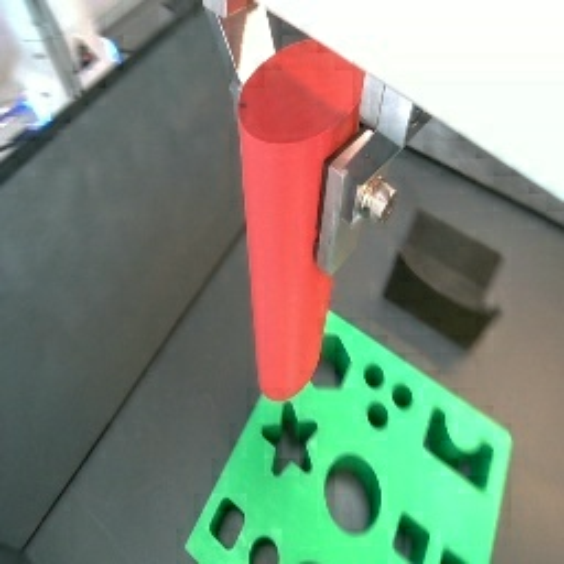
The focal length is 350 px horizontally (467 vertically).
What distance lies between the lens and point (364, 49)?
80 millimetres

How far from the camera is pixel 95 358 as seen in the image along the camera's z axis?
0.388 m

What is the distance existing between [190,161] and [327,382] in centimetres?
27.7

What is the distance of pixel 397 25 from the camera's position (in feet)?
0.241

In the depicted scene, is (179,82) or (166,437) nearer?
(166,437)

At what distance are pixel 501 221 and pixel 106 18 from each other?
905 mm

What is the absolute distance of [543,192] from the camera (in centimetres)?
50.8

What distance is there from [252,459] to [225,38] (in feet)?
0.941

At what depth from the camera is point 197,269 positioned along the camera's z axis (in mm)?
465

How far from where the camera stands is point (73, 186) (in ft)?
1.227

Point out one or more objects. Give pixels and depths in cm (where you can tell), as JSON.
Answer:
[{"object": "board", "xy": [239, 525]}, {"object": "fixture", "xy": [448, 276], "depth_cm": 47.0}]

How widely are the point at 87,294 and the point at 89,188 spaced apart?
0.089 m

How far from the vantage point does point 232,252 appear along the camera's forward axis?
0.502 m

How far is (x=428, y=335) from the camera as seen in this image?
17.36 inches

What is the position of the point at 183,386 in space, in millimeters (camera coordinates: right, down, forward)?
(-111, 93, 418)

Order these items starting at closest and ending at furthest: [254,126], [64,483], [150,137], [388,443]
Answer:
[254,126], [388,443], [64,483], [150,137]

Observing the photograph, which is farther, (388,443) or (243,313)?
(243,313)

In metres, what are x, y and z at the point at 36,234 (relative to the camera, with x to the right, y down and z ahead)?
(-0.247, -0.039, 0.353)
